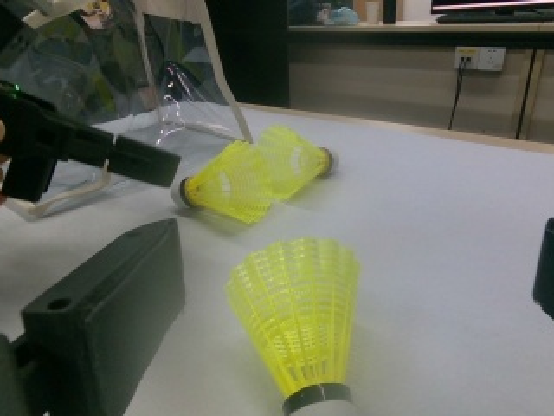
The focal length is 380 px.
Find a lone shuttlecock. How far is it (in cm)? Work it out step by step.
Location: (298, 312)
Edges: (244, 327), (352, 327)
Apparent span = 352 - 244 = 108 px
Physical span ≈ 4.6 cm
Depth = focal length × physical span / apparent span = 380 × 4.6 / 108 = 16.2 cm
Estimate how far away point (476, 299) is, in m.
0.213
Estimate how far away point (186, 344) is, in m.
0.192
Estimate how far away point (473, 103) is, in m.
1.518
